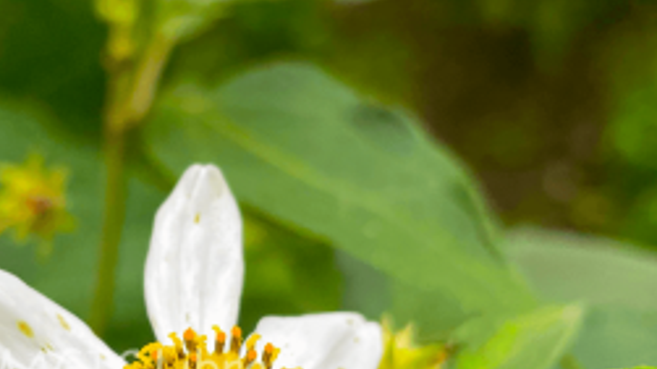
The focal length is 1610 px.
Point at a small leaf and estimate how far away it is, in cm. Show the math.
Pixel: (346, 179)
Endpoints: (179, 90), (532, 299)
Apparent size = √((532 − 179)² + (299 − 90)²) = 410 px
Actual size ≈ 3.4 cm
Depth = focal length × actual size / apparent size = 1610 × 3.4 / 410 = 13.4 cm
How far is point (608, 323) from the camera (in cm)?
13.6
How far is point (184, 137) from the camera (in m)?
0.14
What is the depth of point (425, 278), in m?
0.12
